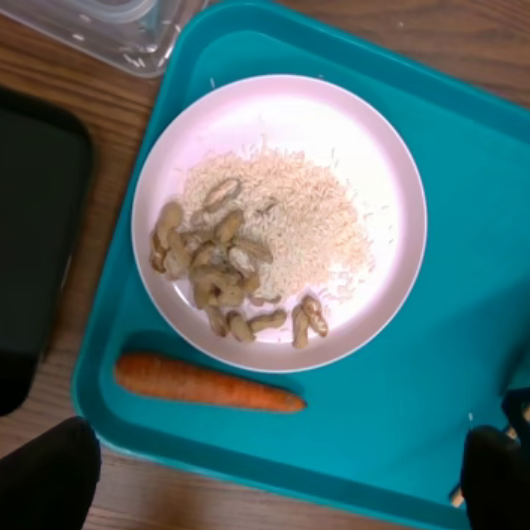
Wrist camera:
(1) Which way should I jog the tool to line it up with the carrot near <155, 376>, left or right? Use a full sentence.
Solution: In the photo, the carrot near <155, 376> is found to the left of the gripper.
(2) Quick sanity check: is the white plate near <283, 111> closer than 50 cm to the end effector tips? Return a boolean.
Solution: true
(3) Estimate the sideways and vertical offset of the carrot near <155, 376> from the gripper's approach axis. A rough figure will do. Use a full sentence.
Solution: The sideways and vertical offset from the gripper's axis to the carrot near <155, 376> is 3 in left and 5 in down.
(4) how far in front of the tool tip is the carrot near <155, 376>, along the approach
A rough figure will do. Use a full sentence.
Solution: The approach-axis offset between the TCP and the carrot near <155, 376> is 7 in.
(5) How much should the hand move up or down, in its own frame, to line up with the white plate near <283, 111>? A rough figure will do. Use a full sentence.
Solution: The gripper's vertical error to the white plate near <283, 111>, expressed in its own frame, is 1 in up.
